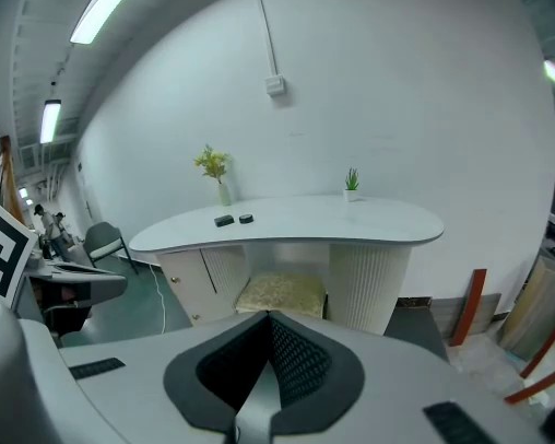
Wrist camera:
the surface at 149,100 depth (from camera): 92 cm
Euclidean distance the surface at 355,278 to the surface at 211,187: 93 cm
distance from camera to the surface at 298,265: 96 cm
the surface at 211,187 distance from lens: 99 cm
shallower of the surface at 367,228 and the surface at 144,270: the surface at 367,228
